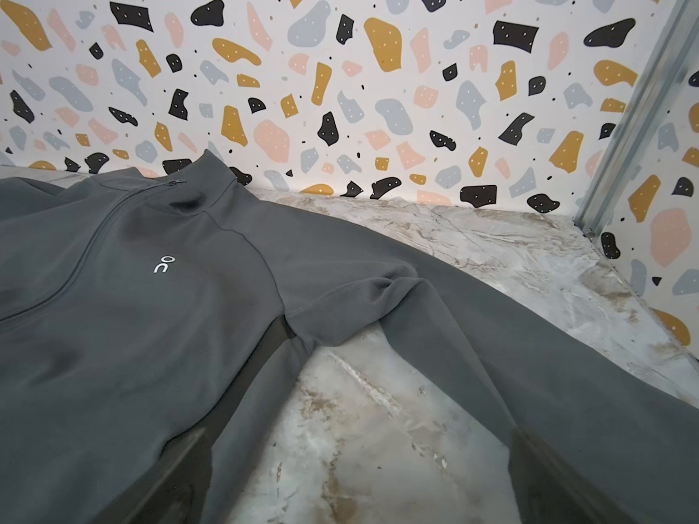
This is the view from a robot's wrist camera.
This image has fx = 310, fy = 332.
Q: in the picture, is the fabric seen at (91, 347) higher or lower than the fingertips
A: higher
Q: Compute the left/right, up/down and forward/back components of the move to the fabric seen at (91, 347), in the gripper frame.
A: left by 19.6 centimetres, down by 6.0 centimetres, forward by 11.6 centimetres
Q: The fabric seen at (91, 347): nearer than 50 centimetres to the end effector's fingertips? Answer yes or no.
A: yes
